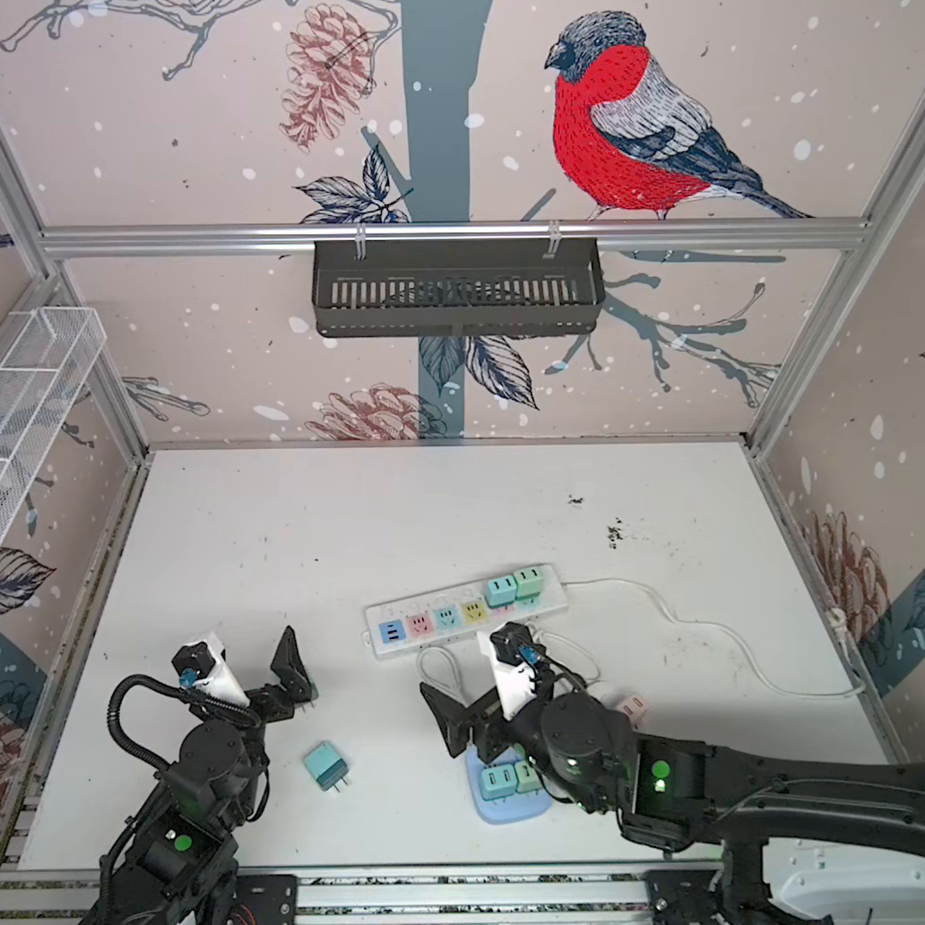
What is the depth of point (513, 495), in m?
1.15
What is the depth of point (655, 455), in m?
1.23
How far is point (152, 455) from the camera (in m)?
1.25
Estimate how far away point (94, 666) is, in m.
0.97
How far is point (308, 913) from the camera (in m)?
0.76
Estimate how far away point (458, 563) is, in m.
1.06
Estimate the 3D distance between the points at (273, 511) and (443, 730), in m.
0.59
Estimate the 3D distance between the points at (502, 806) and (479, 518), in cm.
47.4
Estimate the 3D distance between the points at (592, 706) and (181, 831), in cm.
40.9
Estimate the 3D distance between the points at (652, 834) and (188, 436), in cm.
104.4
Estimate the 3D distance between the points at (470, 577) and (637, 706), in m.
0.32
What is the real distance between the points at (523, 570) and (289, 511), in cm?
43.0
